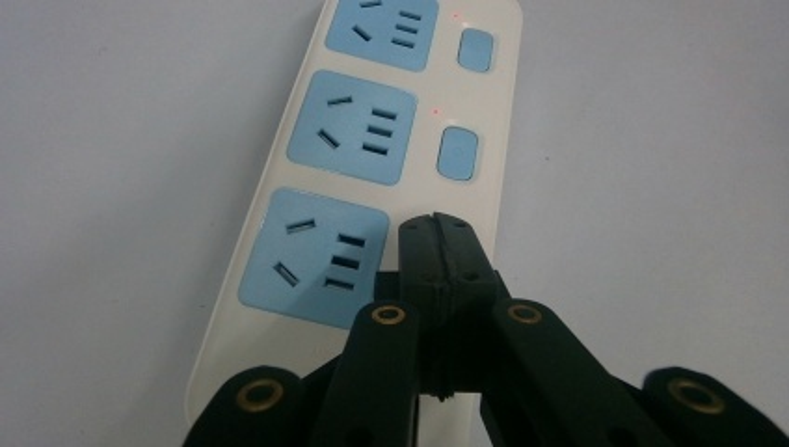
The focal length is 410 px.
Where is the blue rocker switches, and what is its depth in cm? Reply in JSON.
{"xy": [456, 153], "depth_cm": 12.7}
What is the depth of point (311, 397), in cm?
6.1
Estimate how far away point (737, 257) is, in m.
0.162
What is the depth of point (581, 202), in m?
0.161
